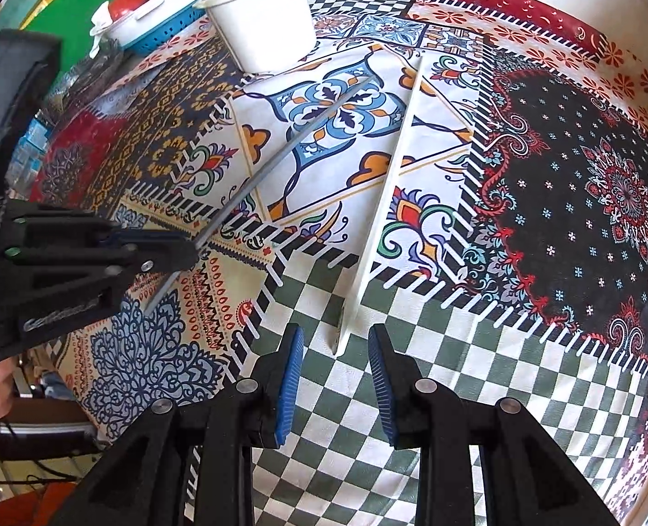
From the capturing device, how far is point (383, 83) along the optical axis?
0.18 metres

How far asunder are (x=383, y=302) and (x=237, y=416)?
0.293 ft

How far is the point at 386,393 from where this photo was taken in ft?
0.27

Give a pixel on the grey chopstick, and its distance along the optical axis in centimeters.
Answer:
[286,149], 17.0 centimeters

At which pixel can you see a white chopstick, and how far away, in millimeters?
(386, 190), 147 millimeters

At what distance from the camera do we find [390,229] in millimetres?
145

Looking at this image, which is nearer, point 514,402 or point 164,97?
point 514,402

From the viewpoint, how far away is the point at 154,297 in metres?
0.16

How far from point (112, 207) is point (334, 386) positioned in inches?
9.32

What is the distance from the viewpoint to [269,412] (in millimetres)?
72

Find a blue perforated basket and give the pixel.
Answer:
(167,30)

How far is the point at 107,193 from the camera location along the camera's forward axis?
21.0 cm

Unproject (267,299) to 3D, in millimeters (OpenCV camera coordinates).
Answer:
(-30, 19, 146)

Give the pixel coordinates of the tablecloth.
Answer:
(569, 190)

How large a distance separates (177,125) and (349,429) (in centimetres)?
26.9

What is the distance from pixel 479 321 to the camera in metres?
0.12

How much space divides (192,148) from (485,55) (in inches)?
10.70

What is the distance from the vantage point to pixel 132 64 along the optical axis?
0.27m

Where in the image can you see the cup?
[268, 21]

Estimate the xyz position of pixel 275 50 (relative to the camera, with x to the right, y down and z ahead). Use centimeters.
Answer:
(-4.2, -18.0, 18.7)

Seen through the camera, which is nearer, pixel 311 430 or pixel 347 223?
pixel 311 430

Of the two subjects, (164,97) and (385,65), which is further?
(164,97)
